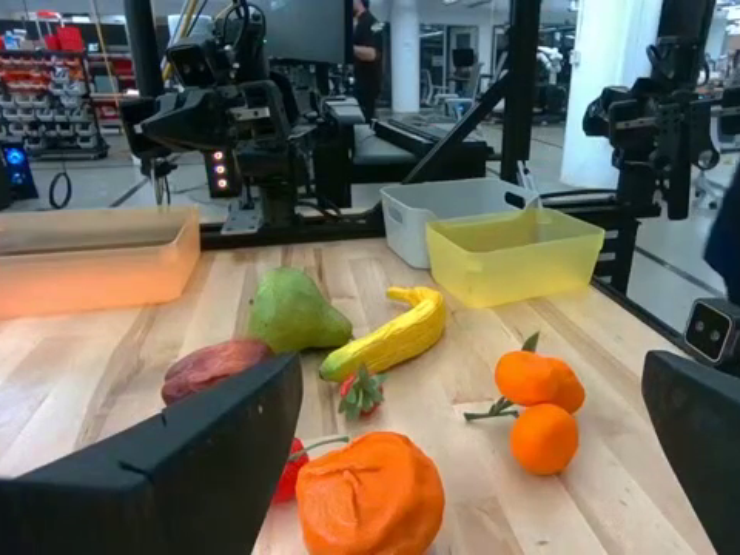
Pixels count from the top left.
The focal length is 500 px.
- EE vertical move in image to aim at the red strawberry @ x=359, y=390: down
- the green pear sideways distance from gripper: 12.7 cm to the left
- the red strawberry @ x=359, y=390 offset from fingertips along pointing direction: 21.2 cm
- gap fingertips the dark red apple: 27.6 cm
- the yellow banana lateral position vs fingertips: 3.2 cm to the left
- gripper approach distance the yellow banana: 29.6 cm
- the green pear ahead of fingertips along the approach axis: 29.1 cm
